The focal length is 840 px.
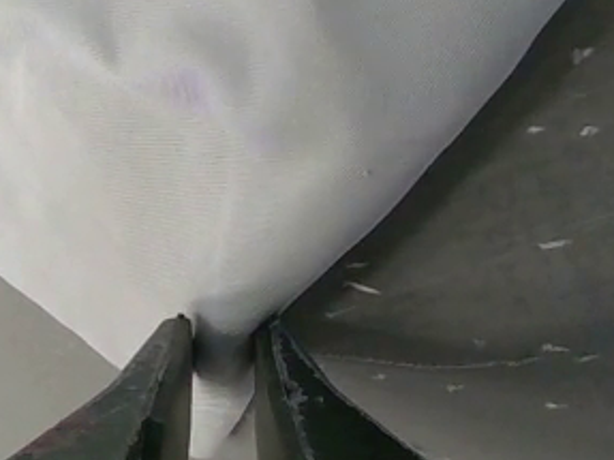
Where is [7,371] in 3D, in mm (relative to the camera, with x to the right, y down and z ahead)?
(-77, 36, 209)

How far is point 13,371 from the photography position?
20.8 centimetres

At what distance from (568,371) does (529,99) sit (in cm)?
4.3

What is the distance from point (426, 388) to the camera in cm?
13.9

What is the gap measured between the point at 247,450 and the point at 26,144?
0.254 feet

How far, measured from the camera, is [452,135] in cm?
10.9

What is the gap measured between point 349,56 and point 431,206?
0.024 m

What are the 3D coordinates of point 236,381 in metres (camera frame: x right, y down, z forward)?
(-0.014, 0.029, 0.161)

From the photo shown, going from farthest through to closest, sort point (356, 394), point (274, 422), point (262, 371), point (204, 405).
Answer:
point (204, 405)
point (356, 394)
point (262, 371)
point (274, 422)

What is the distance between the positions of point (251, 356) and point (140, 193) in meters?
0.036

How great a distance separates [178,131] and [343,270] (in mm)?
34

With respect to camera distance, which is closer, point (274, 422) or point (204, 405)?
point (274, 422)

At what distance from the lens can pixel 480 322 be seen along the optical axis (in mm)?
126

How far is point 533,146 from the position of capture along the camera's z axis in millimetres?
106

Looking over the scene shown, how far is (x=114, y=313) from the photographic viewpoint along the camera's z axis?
0.555 ft

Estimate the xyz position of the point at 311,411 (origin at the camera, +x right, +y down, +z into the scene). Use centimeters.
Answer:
(0.0, 2.2, 10.0)

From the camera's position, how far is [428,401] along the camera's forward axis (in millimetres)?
141

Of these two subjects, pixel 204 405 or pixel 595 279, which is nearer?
pixel 595 279

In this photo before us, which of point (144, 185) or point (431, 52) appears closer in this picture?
point (431, 52)

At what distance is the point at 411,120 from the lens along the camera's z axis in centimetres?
11.0

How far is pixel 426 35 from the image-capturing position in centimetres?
10.3

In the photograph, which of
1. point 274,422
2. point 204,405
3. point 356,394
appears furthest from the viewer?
point 204,405

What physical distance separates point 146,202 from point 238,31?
4.1 cm
